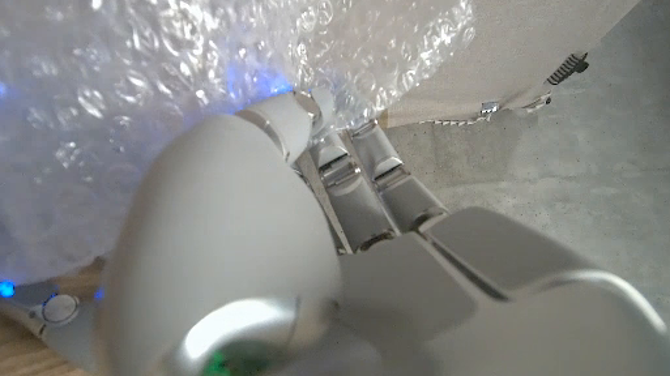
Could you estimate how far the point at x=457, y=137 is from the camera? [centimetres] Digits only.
107.0
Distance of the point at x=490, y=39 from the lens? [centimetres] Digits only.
73.0
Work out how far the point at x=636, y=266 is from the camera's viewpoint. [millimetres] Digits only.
949
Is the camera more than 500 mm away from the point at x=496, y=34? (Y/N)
Y
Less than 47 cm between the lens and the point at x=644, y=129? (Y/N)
N
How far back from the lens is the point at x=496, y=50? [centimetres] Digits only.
77.0
